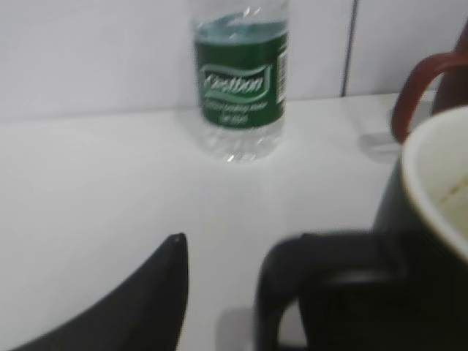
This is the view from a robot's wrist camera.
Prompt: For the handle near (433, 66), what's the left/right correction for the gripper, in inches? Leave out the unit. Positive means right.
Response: 4.1

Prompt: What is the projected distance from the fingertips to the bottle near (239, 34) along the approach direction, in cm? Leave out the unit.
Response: 11.6

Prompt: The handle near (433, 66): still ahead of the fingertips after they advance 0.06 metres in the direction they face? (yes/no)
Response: yes

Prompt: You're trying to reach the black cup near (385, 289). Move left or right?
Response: right

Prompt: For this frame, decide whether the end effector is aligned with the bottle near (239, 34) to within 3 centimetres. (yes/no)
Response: no

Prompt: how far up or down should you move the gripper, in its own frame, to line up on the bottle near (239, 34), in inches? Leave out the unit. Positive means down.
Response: -2.8

